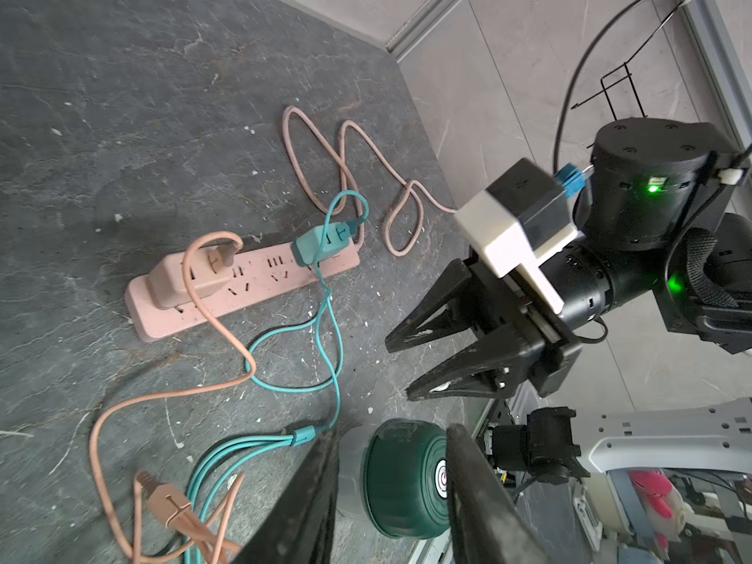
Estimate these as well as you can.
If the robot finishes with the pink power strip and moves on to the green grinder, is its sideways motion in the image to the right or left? right
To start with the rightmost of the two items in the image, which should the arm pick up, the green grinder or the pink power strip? the green grinder
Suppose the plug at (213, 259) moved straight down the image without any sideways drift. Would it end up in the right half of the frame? no
